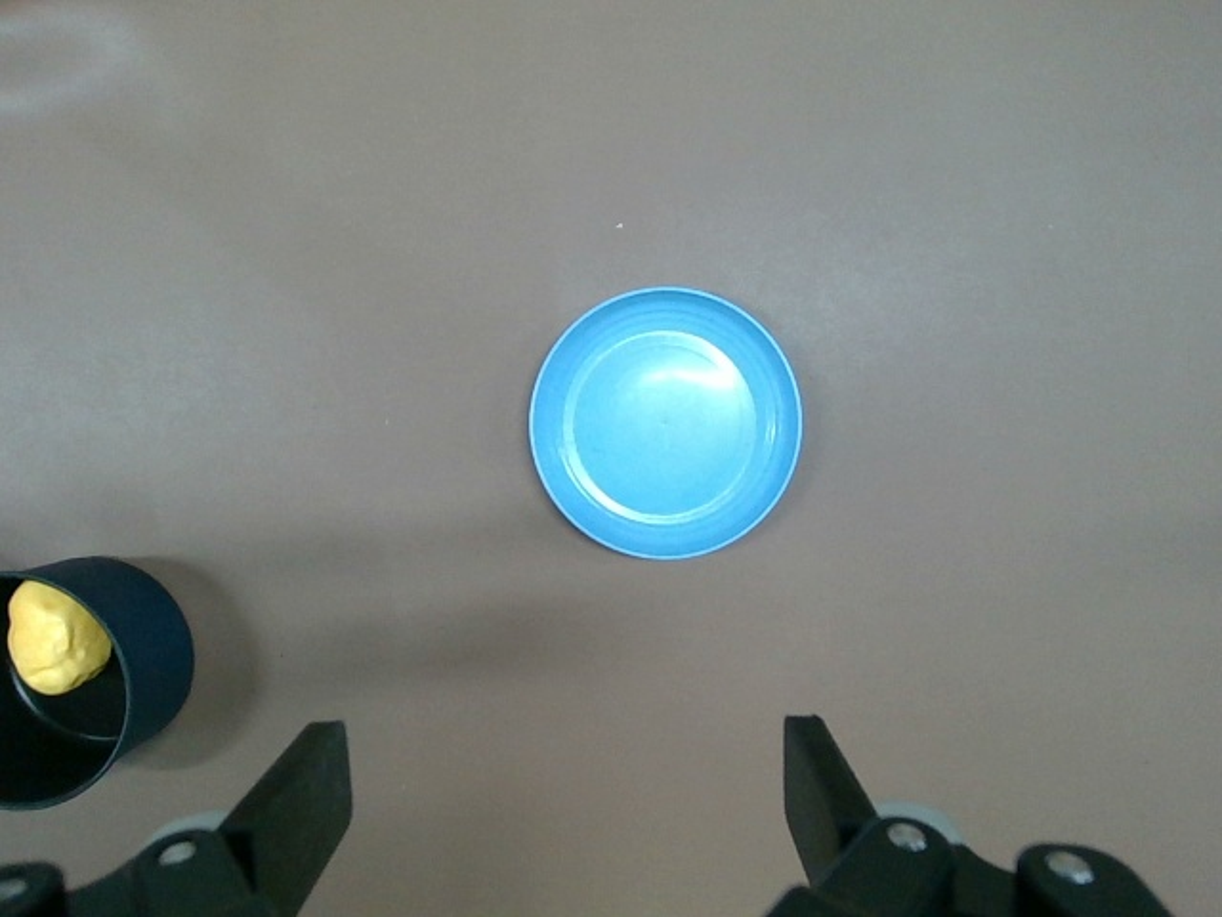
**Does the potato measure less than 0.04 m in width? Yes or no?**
No

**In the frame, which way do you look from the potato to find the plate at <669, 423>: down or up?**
Up

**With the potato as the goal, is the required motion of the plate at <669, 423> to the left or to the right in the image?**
Left

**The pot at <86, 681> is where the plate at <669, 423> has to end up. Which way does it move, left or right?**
Left

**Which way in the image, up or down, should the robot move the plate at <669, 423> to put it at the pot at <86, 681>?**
Down

